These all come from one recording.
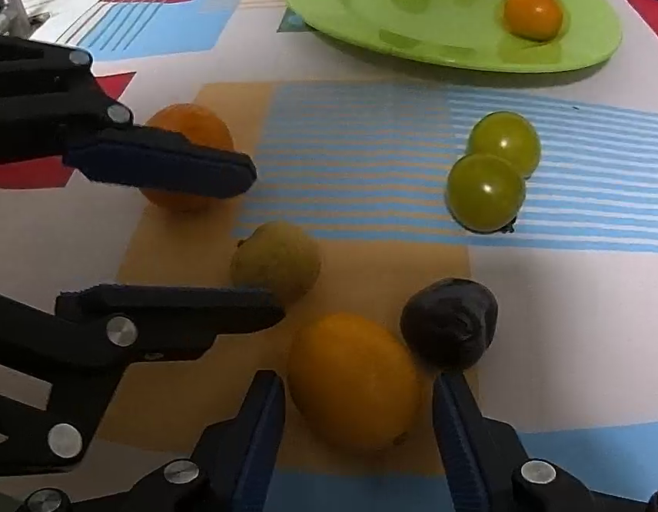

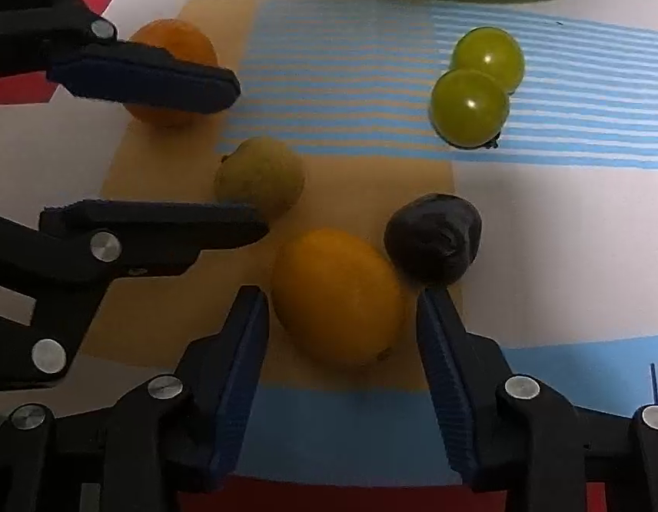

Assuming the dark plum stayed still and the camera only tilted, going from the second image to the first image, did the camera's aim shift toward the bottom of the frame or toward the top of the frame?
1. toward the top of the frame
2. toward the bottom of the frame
1.
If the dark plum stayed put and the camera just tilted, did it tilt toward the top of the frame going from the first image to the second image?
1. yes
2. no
2.
